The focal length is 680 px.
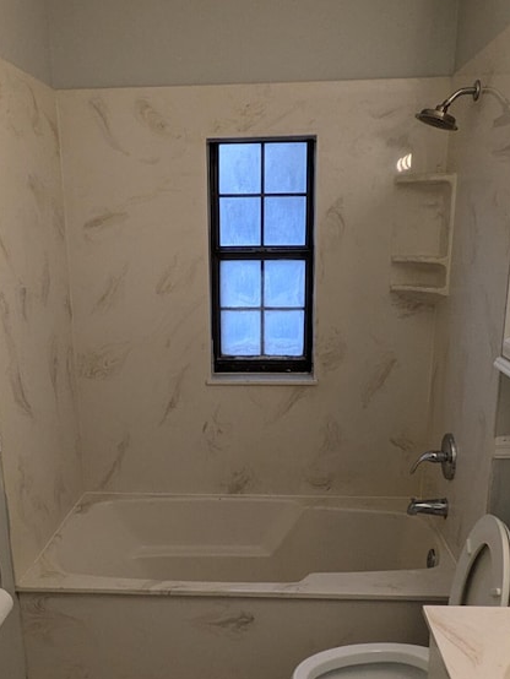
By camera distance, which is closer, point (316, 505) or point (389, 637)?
point (389, 637)

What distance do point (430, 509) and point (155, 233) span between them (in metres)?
1.55

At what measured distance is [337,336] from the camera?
2902mm

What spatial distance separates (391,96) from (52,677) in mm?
2487

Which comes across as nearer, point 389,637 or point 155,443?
point 389,637

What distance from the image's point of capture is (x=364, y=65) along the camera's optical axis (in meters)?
2.75

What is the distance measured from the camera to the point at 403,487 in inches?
118

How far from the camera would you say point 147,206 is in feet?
9.39

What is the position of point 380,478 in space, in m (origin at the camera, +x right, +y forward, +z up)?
(0.55, 3.00, -0.62)

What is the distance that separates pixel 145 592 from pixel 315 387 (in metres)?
1.16

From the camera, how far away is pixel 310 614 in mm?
2211

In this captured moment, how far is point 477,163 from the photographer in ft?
7.60

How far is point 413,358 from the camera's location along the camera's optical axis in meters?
2.90

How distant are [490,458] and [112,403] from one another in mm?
1625

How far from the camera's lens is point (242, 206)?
3.00 m

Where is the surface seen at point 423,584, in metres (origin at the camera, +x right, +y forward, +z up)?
(0.57, 2.26, -0.82)

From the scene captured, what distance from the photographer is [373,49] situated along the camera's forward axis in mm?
2736

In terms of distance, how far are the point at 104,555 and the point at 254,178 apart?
1706 mm

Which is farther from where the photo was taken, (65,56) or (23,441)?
(65,56)

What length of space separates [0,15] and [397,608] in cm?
233

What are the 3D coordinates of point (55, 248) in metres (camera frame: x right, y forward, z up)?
(-0.79, 2.74, 0.36)
